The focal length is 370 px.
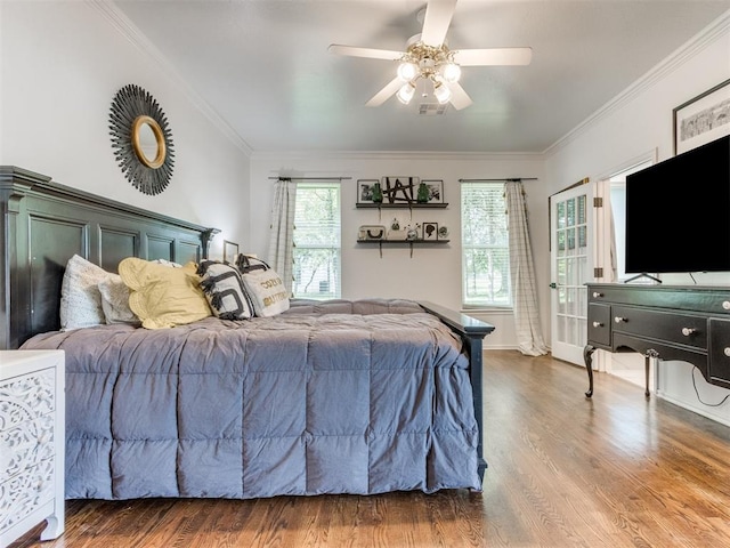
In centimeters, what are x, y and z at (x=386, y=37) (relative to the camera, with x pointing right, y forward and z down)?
(14, 241, -155)

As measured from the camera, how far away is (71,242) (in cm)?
178

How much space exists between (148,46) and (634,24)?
314cm

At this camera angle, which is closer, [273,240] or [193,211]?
[193,211]

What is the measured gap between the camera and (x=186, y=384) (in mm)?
1407

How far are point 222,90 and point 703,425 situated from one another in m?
4.23

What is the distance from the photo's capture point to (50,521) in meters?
1.27

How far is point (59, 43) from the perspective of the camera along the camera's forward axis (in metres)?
1.83

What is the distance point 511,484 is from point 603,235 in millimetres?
2833

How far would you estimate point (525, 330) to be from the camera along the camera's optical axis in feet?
14.8

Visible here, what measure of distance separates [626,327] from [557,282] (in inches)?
71.7

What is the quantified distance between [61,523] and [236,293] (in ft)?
3.89

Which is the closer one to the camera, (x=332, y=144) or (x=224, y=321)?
(x=224, y=321)

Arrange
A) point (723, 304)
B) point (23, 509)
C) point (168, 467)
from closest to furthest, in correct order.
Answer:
point (23, 509) → point (168, 467) → point (723, 304)

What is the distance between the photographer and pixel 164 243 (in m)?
2.64

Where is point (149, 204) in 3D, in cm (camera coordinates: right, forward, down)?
(-150, 257, -48)

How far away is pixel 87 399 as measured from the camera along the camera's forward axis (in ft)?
4.52

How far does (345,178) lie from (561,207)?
2.57 m

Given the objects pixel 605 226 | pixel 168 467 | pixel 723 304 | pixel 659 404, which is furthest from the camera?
pixel 605 226

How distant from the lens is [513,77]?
2883mm

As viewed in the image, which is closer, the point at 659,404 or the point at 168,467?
the point at 168,467

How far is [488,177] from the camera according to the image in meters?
4.74

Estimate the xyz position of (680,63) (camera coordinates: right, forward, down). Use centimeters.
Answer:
(228, 265, -152)
